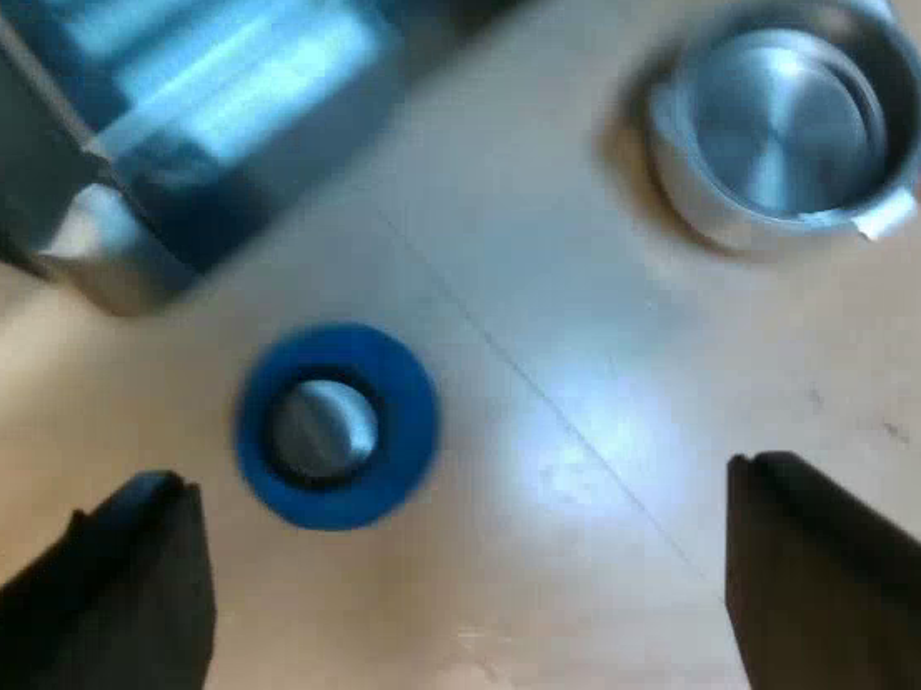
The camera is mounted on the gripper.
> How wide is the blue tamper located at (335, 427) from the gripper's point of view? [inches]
2.0 inches
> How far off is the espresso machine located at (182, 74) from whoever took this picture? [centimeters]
21.1 centimeters
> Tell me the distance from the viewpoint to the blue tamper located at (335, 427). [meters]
0.252 meters
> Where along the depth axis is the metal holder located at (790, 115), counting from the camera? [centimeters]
25.2 centimeters
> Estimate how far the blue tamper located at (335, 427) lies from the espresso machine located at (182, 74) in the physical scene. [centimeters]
9.2 centimeters
